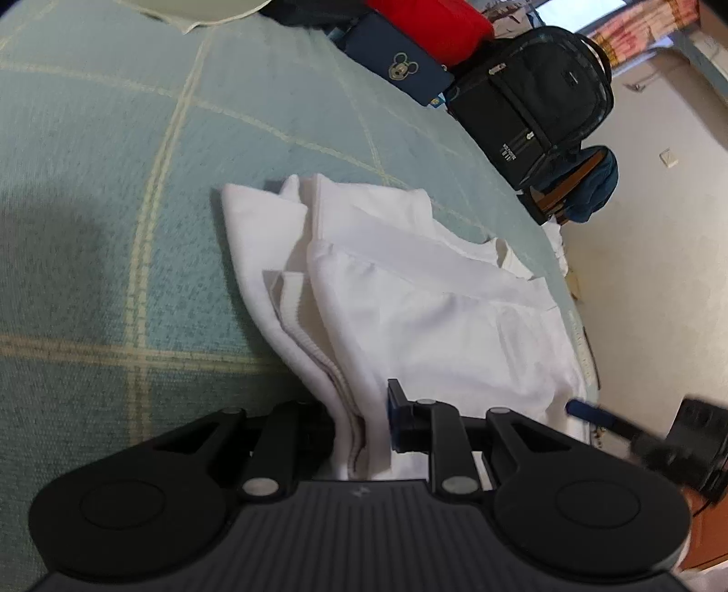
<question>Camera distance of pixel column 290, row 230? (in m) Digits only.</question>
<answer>0.146</answer>
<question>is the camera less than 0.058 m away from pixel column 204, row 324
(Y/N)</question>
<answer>N</answer>
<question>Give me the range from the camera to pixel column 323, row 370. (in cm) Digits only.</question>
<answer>12.1</answer>
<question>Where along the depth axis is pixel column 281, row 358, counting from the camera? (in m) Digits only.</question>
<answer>0.128</answer>
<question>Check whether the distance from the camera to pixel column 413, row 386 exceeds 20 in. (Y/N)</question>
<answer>N</answer>
